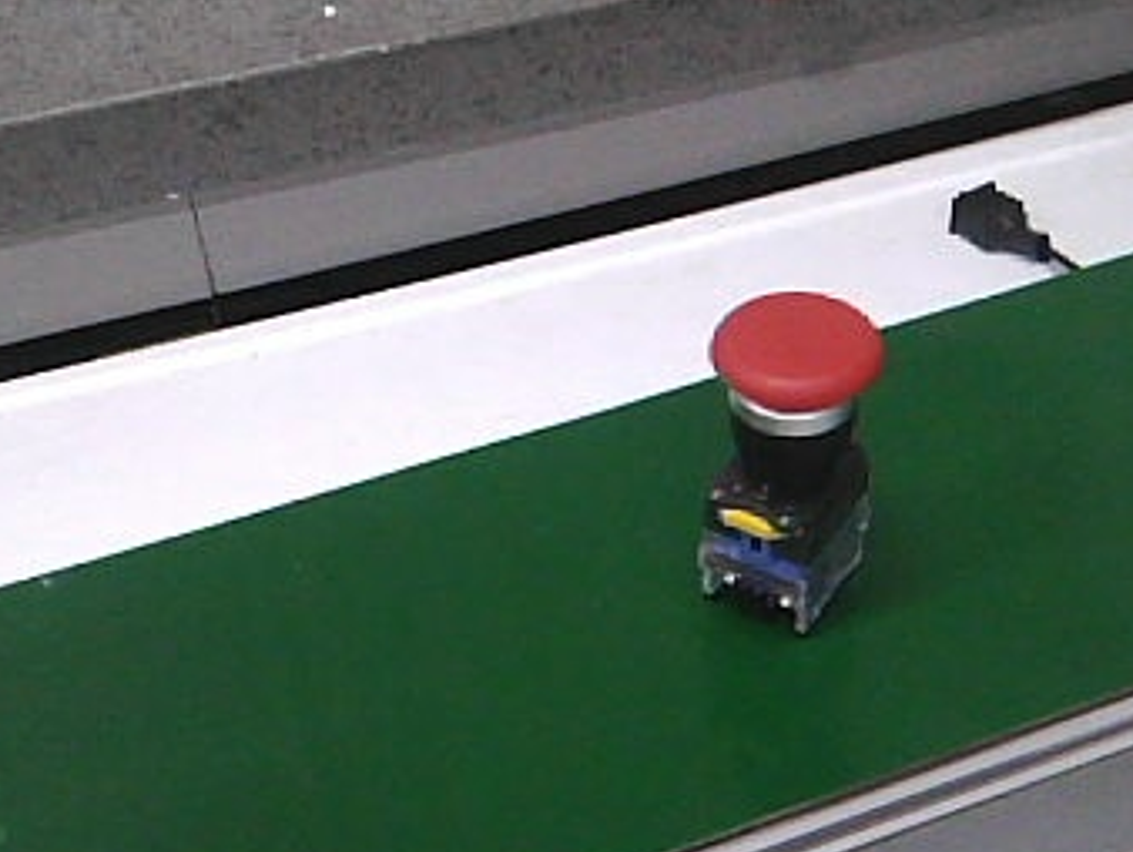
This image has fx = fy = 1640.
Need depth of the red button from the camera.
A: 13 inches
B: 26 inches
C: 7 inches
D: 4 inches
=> A
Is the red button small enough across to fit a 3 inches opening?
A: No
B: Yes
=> B
